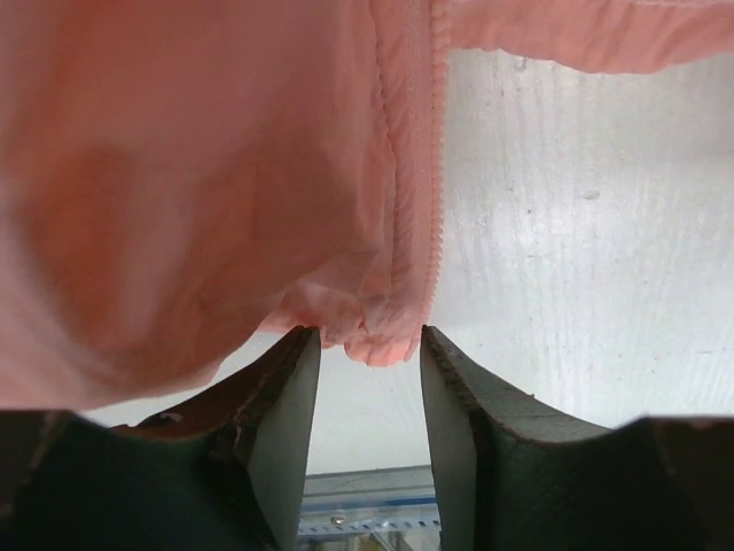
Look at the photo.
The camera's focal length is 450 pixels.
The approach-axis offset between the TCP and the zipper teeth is two centimetres.
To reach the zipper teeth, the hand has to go right.
